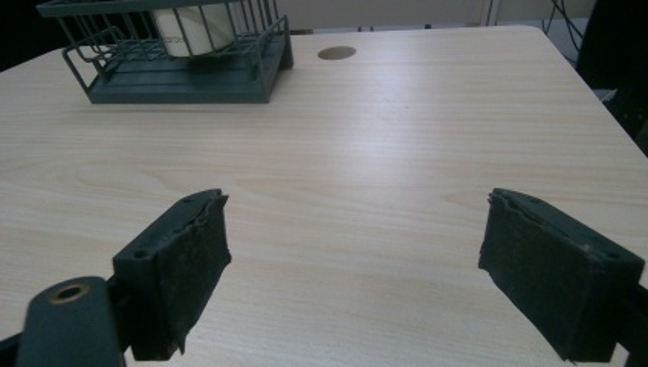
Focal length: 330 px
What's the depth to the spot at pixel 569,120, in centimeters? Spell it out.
Twenty-seven centimetres.
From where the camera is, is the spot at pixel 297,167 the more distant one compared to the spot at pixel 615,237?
Yes.
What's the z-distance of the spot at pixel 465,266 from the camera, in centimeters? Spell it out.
Eighteen centimetres.
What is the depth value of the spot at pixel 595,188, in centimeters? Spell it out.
Twenty-one centimetres.
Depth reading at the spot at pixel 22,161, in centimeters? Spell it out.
Thirty-one centimetres.
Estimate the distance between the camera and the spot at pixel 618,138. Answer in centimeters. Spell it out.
Twenty-four centimetres.
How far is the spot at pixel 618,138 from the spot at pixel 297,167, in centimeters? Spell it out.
Twenty-four centimetres.
